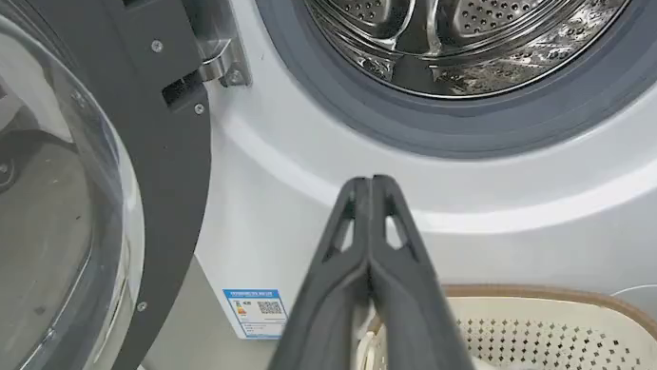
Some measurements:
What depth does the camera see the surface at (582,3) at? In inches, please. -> 24.0
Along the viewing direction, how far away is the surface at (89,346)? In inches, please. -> 10.6
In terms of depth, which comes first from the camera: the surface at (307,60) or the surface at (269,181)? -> surface at (307,60)
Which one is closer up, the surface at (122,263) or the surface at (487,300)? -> surface at (122,263)
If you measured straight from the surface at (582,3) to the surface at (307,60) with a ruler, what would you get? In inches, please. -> 18.3
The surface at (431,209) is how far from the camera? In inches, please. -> 18.5
